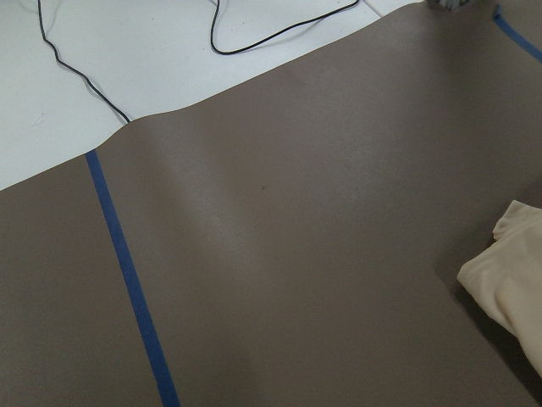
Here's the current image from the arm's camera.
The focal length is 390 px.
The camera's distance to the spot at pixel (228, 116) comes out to 36.0 cm.
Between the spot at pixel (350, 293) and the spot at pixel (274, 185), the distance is 10.5 cm.
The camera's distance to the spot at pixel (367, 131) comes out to 33.4 cm.
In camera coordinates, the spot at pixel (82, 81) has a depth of 56.3 cm.
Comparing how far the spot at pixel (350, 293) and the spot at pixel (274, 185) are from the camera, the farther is the spot at pixel (274, 185).
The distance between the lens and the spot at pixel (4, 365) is 27.3 cm.
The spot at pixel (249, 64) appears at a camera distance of 54.4 cm.
